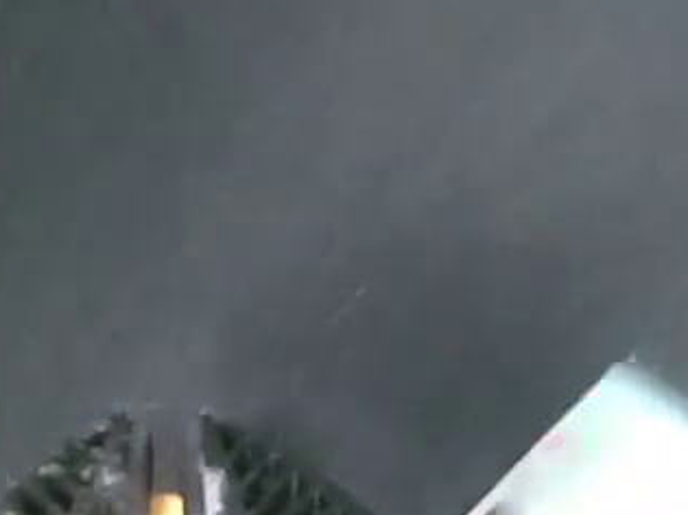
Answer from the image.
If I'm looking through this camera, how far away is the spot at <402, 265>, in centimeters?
13.2cm
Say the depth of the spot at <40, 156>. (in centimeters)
12.2cm
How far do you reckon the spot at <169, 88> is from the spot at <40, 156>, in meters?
0.019m
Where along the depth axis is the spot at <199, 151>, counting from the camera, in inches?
4.9in
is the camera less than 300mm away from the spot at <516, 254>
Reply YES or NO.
YES
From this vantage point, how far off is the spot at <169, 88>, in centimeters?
12.1cm
